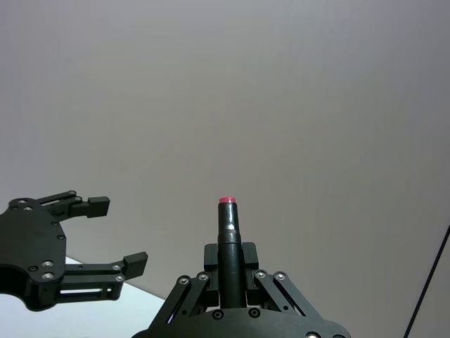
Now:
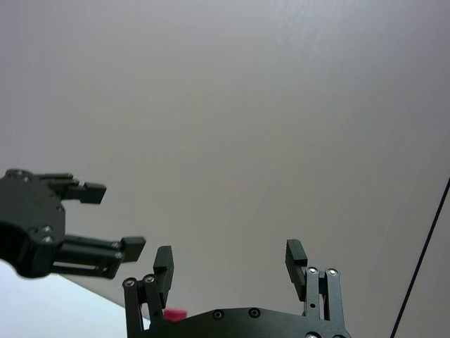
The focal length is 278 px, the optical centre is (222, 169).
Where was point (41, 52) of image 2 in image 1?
[38, 54]
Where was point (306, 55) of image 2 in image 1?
[309, 25]
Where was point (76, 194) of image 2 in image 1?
[81, 211]
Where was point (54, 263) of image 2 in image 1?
[61, 292]
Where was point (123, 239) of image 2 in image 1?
[125, 259]
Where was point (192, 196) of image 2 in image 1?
[202, 187]
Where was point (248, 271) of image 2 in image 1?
[264, 256]
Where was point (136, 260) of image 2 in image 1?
[140, 275]
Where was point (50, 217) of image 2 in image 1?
[51, 249]
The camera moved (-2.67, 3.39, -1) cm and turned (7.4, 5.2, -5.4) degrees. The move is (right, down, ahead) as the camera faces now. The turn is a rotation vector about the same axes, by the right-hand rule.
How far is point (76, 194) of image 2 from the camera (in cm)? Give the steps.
Match in image 1: (81, 211)
Lens distortion: small
Without the rotation = (81, 211) rotated by (-7.4, -5.2, 5.4) degrees = (38, 236)
Disparity in y = 236 - 194 = 42 px
Pixels from centre = 236 - 169 = 67 px
Depth = (focal length × move down - pixels from centre × move ahead) / disparity = (278 × 3.39 - 67 × (-1)) / 42 = (942.42 - (-67)) / 42 = 1009.42 / 42 = 24.0 cm
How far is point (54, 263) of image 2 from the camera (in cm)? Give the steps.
Match in image 1: (61, 292)
Lens distortion: small
Without the rotation = (61, 292) rotated by (-7.4, -5.2, 5.4) degrees = (-2, 328)
Disparity in y = 328 - 263 = 65 px
Pixels from centre = 328 - 169 = 159 px
Depth = (focal length × move down - pixels from centre × move ahead) / disparity = (278 × 3.39 - 159 × (-1)) / 65 = (942.42 - (-159)) / 65 = 1101.42 / 65 = 16.9 cm
